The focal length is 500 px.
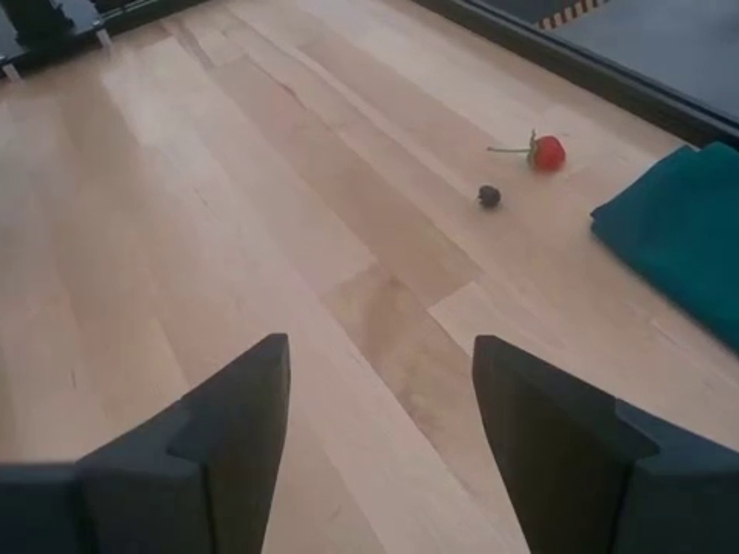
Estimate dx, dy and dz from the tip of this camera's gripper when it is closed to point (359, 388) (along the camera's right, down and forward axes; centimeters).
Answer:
(-1.1, 4.3, 16.3)

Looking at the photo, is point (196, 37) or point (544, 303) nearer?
point (544, 303)

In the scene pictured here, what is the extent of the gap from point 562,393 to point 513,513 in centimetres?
17.7

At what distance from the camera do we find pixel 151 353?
0.299 m

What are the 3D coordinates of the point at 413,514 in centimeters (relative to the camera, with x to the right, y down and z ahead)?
(2.0, 11.0, 23.1)

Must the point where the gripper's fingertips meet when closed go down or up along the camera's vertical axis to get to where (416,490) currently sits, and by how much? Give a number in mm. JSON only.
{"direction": "down", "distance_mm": 83}

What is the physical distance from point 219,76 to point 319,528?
0.445 metres

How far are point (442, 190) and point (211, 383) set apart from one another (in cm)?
31.0

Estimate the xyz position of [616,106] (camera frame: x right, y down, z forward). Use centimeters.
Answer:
(19.8, -13.7, 40.8)

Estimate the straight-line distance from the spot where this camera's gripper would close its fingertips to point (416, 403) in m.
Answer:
0.164

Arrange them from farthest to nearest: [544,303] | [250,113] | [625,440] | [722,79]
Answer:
[722,79]
[250,113]
[544,303]
[625,440]

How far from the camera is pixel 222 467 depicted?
0.061 metres

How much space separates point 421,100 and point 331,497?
0.336 metres

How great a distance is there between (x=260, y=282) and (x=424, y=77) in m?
0.263

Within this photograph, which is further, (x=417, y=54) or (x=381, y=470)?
(x=417, y=54)

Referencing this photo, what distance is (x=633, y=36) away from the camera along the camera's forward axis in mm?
2217

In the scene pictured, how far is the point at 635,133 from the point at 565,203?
0.099 m

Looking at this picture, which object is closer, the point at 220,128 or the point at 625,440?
the point at 625,440

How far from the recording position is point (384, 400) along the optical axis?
0.267m

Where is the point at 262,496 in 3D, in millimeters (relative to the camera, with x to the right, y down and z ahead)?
(-17, 36, 80)

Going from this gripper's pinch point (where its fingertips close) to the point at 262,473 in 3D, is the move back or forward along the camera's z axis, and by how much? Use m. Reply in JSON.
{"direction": "back", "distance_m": 0.030}

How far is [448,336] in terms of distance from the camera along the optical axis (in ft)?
0.950

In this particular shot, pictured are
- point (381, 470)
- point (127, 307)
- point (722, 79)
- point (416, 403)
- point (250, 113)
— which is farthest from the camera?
point (722, 79)

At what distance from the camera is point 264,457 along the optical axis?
0.080m

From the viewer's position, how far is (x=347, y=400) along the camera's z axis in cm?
26.9

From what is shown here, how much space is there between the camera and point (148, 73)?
0.526 meters

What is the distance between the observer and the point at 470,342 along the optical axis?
0.936 feet
